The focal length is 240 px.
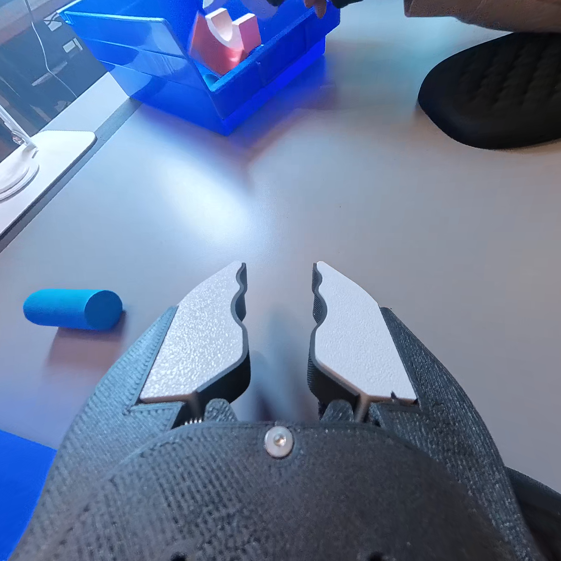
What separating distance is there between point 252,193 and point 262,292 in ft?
0.343

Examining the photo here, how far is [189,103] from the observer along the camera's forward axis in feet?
0.882

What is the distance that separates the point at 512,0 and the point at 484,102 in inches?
3.84

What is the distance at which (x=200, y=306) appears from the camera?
0.093 meters

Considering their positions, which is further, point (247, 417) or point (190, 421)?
point (247, 417)

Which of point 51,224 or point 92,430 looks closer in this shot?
point 92,430

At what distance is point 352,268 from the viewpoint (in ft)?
0.546

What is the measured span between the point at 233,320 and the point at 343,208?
0.147 m

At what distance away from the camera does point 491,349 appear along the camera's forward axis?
127 millimetres

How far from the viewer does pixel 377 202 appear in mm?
188

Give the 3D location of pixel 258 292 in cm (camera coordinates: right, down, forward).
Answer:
(-1.7, 0.9, 17.4)

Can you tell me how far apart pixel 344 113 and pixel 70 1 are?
1.889m

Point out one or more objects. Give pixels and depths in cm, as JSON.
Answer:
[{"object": "blue bin", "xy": [145, 45], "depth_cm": 22.9}, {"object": "blue cylinder block", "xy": [72, 309], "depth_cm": 16.5}, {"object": "blurred red arch block", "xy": [224, 39], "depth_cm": 34.3}]

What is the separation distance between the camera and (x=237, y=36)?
31.6 centimetres

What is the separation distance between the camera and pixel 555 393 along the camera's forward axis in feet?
0.371

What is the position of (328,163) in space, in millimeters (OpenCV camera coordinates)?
(45, -109, 220)

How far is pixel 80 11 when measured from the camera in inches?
12.40

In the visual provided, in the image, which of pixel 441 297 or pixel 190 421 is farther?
pixel 441 297
